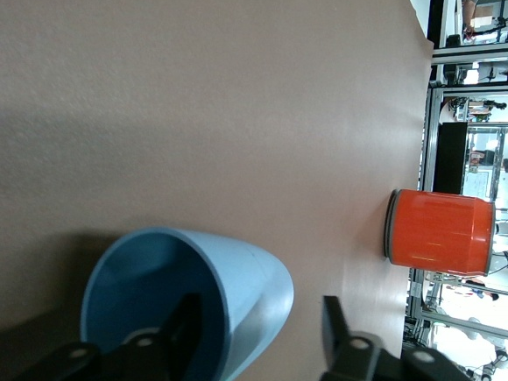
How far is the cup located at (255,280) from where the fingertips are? Approx. 0.9 inches
